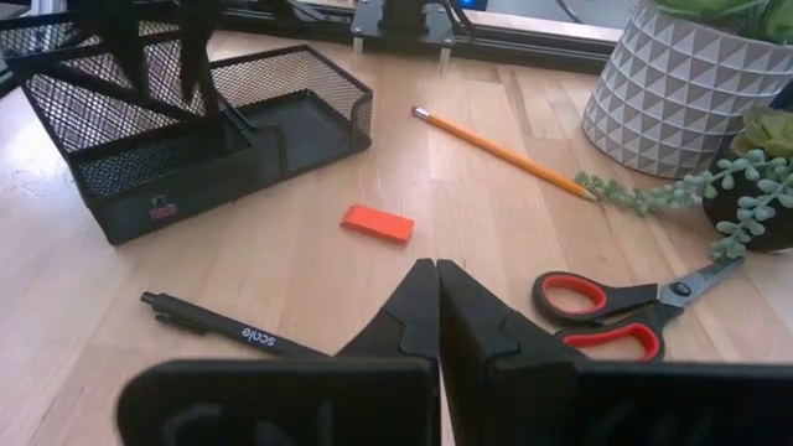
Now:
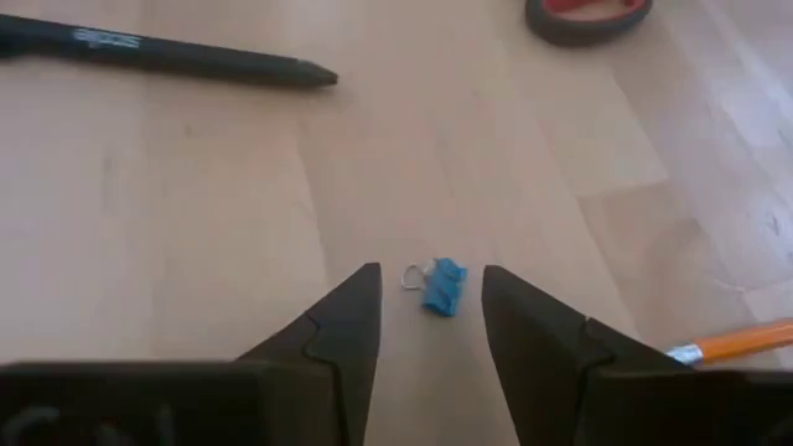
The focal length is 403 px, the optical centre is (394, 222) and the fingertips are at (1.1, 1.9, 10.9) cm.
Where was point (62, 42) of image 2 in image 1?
[234, 335]
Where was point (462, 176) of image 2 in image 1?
out of view
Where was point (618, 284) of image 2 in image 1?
out of view
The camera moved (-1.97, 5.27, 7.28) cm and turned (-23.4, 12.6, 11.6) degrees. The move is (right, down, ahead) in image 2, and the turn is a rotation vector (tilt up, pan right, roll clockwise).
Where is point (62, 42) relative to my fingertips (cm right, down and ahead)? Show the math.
Same point in image 1: (234, 335)
Lens distortion: small
Without the rotation = (234, 335) rotated by (23.4, -12.6, -11.6) degrees = (142, 212)
Parallax in y = 212 − 42 = 170 px
Pixels from centre = 212 − 222 = -10 px
Depth = (focal length × move down − pixels from centre × move ahead) / parallax = (403 × 5.27 − (-10) × 7.28) / 170 = (2123.81 − (-72.8)) / 170 = 2196.61 / 170 = 12.9 cm
Right of the camera = (x − centre x) × depth / focal length = (62 − 394) × 12.9 / 403 = -10.6 cm
Down from the camera = (y − centre y) × depth / focal length = (42 − 222) × 12.9 / 403 = -5.8 cm
Offset = (right, down, depth) − fingertips = (-10.6, -5.8, 12.9) − (1.1, 1.9, 10.9) = (-11.7, -7.7, 2.0) cm
Between the fingers? no
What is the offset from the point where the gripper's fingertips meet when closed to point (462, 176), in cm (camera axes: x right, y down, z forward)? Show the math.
Same point in image 1: out of view, so can't triangulate
Estimated depth ≈ 14.3 cm
Right of the camera = (x − centre x) × depth / focal length = (462 − 394) × 14.3 / 403 = 2.4 cm
Down from the camera = (y − centre y) × depth / focal length = (176 − 222) × 14.3 / 403 = -1.6 cm
Offset = (right, down, depth) − fingertips = (2.4, -1.6, 14.3) − (1.1, 1.9, 10.9) = (1.3, -3.5, 3.4) cm
Between the fingers? no
